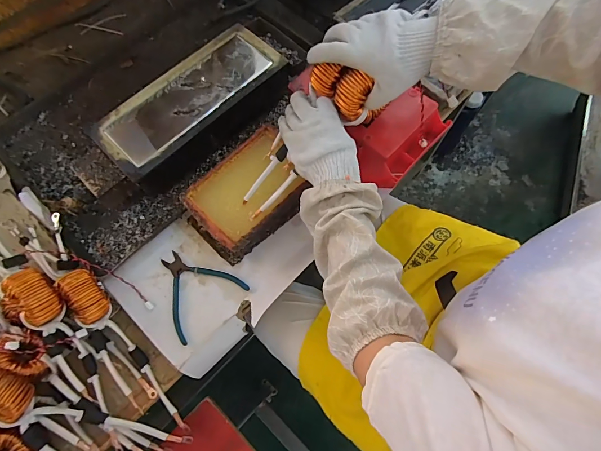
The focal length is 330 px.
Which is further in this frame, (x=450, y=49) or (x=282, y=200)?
(x=282, y=200)

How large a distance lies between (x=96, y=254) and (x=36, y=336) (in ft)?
0.465

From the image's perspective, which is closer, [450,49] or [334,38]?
[450,49]

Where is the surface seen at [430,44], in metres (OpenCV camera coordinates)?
(0.145, -0.201, 0.370)

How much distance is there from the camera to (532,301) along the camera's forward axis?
0.707ft

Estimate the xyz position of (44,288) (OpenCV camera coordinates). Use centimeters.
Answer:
(-35.4, 8.8, 46.2)

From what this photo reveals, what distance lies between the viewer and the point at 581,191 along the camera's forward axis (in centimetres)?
134.2

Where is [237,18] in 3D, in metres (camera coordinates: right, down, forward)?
(-0.136, -0.450, 0.727)

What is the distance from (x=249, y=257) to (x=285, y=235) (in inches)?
2.84

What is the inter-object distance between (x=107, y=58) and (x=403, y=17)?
63.6 cm

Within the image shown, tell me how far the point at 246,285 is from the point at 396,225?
0.937 ft

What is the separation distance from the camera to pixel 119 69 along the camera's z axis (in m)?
0.704

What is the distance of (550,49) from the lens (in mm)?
331

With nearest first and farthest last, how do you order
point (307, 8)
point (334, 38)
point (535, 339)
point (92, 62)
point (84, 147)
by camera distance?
point (535, 339)
point (334, 38)
point (84, 147)
point (92, 62)
point (307, 8)

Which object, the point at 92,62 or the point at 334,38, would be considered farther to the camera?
the point at 92,62

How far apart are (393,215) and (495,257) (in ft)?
0.589

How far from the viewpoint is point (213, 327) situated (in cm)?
51.7

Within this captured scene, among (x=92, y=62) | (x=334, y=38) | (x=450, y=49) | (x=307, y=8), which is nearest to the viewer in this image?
(x=450, y=49)

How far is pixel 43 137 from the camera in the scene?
64.9 cm

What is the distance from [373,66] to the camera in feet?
1.313

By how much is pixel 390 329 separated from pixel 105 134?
531 millimetres

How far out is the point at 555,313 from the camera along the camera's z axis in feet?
0.651

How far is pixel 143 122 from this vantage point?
55.8 cm
